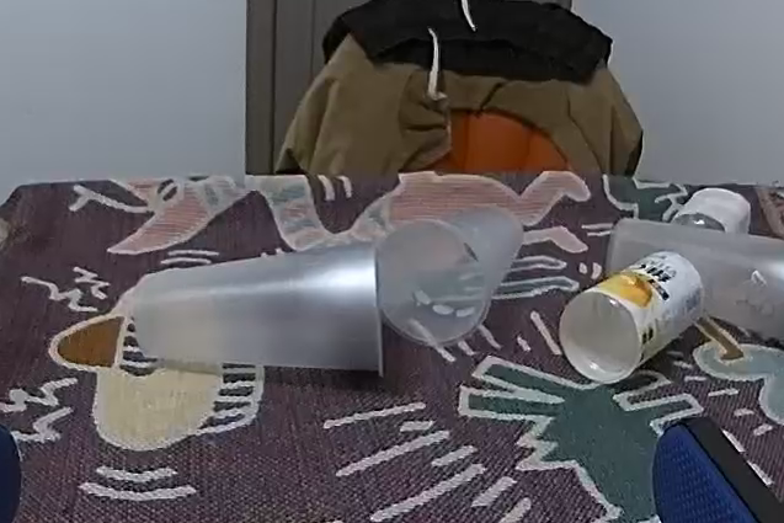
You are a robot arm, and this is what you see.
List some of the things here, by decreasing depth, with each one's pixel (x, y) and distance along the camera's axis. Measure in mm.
1. brown jacket: [360, 116], 1261 mm
2. frosted plastic cup: [438, 278], 496 mm
3. frosted plastic cup: [625, 320], 443 mm
4. frosted plastic cup: [319, 309], 440 mm

